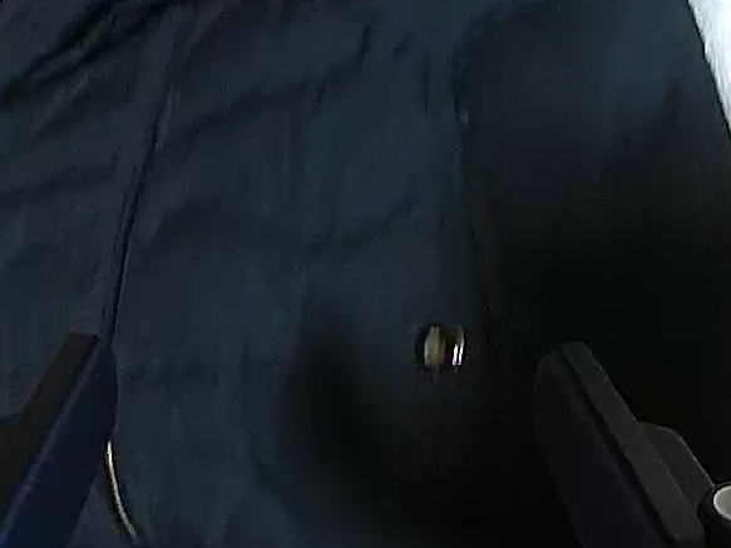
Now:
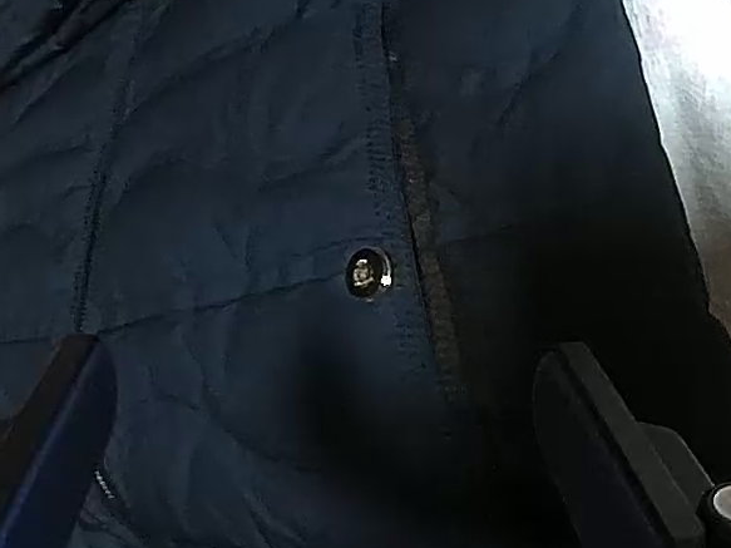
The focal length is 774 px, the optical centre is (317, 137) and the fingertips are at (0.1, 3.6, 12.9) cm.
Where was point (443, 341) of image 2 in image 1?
[506, 412]
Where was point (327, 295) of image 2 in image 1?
[385, 357]
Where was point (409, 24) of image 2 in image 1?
[483, 85]
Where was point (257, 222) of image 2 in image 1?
[312, 280]
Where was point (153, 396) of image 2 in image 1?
[189, 446]
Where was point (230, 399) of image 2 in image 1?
[274, 459]
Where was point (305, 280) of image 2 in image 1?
[365, 345]
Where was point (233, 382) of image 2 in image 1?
[276, 441]
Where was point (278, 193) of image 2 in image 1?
[336, 252]
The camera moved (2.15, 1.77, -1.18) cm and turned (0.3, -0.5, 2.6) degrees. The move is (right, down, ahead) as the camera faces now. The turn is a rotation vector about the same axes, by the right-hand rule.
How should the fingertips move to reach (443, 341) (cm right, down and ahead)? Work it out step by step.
Same point in image 1: (506, 412)
Lens distortion: too large to triangulate
Depth by eye ≈ 18.5 cm
Right of the camera ≈ 3.1 cm
Down from the camera ≈ 5.1 cm
From the fingertips = (right, down, depth) - fingertips = (3.1, 5.1, 18.5) - (0.1, 3.6, 12.9) = (3.0, 1.5, 5.6) cm
Would the fingertips close on that exact spot? no
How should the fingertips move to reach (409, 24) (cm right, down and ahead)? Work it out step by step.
Same point in image 1: (483, 85)
Lens distortion: small
With the camera's turn undone = (483, 85) rotated by (-0.3, 0.5, -2.6) degrees = (488, 81)
Disparity in x = 488 - 409 = 79 px
Pixels from centre = 488 - 317 = 171 px
Depth = (focal length · move right - pixels from centre · move ahead) / disparity = (774 · 2.15 - 171 · (-1.18)) / 79 = (1664.1 - (-201.78)) / 79 = 1865.88 / 79 = 23.6 cm
Right of the camera = (x - centre x) · depth / focal length = (409 - 317) · 23.6 / 774 = 2.8 cm
Down from the camera = (y - centre y) · depth / focal length = (24 - 137) · 23.6 / 774 = -3.4 cm
From the fingertips = (right, down, depth) - fingertips = (2.8, -3.4, 23.6) - (0.1, 3.6, 12.9) = (2.7, -7.0, 10.7) cm
Would the fingertips close on that exact spot? no
